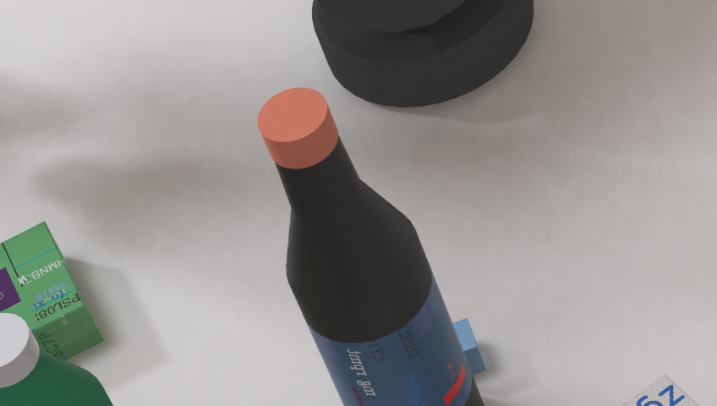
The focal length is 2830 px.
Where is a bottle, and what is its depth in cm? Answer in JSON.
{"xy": [360, 271], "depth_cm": 120.3}
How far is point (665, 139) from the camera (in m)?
1.415
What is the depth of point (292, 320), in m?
1.403
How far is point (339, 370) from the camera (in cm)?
125.3
